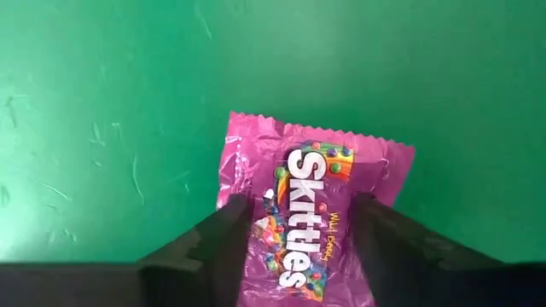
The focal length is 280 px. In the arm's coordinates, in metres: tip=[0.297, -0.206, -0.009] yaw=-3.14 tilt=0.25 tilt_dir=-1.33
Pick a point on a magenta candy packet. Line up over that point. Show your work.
Magenta candy packet: at (300, 166)
Going straight down, the gripper lands at: (301, 204)
Gap right in the picture ≈ -0.001 m
Gap up in the picture ≈ 0.017 m
Picture right, in the arm's axes = (cos(yaw), sin(yaw)) = (cos(-3.14), sin(-3.14)) = (-1.000, -0.002)
Picture up, in the arm's axes = (-sin(yaw), cos(yaw)) = (0.002, -1.000)
Move = gap right × picture right + gap up × picture up = -0.001 × (-1.000, -0.002) + 0.017 × (0.002, -1.000) = (0.001, -0.017) m
Target = tip + move = (0.297, -0.206) + (0.001, -0.017) = (0.298, -0.223) m
Length of the move = √(0.001² + (-0.017)²) = 0.017 m
Lined up before moving (within 0.02 m)? 0.017 < 0.02, so yes
